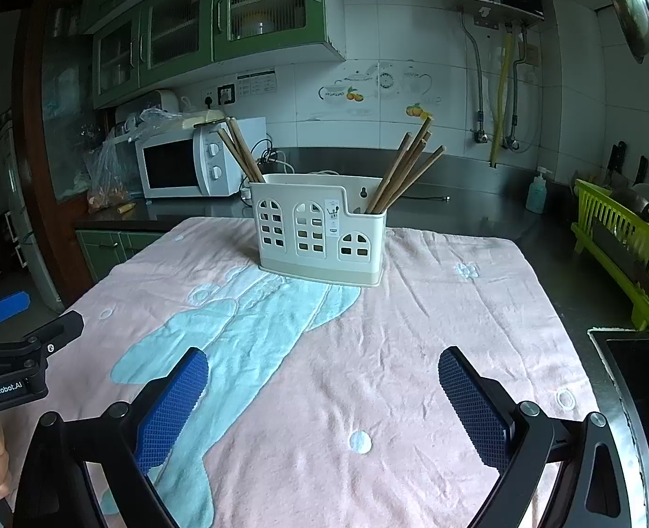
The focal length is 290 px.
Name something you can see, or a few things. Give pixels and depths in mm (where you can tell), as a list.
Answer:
- white microwave (192,162): 838 mm
- soap bottle (537,192): 763 mm
- green dish rack (634,251)
- cream utensil holder (320,230): 386 mm
- pink towel (415,325): 333 mm

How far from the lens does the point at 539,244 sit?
0.57 m

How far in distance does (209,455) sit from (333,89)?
1.14 meters

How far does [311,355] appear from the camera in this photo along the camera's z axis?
29.9 centimetres

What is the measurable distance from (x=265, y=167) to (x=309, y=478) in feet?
2.92

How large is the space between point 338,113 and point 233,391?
1.04m

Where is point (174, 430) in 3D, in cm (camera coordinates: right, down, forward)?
(-4.5, 5.1, 6.8)

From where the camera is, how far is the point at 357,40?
83.3 cm

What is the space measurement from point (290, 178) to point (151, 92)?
3.452 feet

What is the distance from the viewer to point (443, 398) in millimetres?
238

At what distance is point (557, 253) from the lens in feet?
1.72

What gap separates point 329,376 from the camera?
271 mm

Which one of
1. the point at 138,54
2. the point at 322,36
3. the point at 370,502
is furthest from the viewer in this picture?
the point at 138,54

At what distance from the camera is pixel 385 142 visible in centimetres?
101.8

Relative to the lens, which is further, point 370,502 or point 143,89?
point 143,89

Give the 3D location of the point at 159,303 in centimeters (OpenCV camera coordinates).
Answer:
(-24.7, 5.9, 37.4)

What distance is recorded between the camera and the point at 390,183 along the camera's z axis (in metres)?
0.32

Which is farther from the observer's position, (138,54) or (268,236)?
(138,54)
